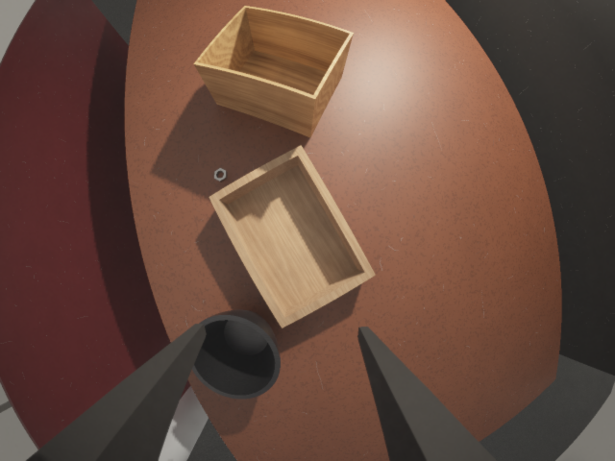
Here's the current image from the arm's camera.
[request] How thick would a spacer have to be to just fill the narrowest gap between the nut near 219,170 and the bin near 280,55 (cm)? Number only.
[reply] 7
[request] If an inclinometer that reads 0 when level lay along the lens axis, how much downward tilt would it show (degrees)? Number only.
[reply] 87
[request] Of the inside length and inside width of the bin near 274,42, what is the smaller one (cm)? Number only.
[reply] 9
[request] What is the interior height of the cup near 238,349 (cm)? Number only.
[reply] 6
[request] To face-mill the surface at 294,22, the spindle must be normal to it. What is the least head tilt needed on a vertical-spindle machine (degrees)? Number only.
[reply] 89
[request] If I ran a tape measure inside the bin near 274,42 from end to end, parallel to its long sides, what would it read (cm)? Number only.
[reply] 12
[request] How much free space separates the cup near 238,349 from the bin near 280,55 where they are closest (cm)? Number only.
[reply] 19
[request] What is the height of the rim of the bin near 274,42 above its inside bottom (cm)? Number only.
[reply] 8
